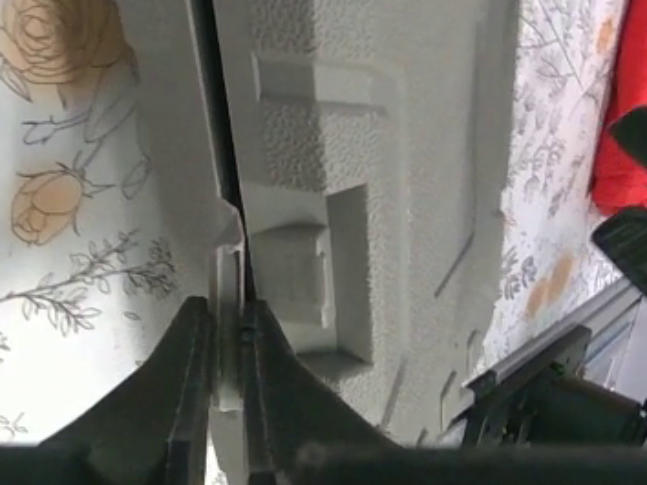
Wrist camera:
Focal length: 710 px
Of the two, the surface at column 373, row 258 and the surface at column 254, row 372, which is closest to the camera?
Answer:
The surface at column 254, row 372.
Of the surface at column 296, row 441 and the surface at column 256, row 88, which lies nearer to the camera?
Answer:
The surface at column 296, row 441.
How far back from the lens is the surface at column 337, row 17? Answer in centimetres.
Answer:
Approximately 11.4 centimetres.
Is it the surface at column 428, row 288 or the surface at column 521, row 145 that's farther from the camera?
Answer:
The surface at column 521, row 145.
How far do you reckon the surface at column 256, row 88 is from the surface at column 373, row 258? Answer in centimetres.
Answer:
Approximately 4.4 centimetres.
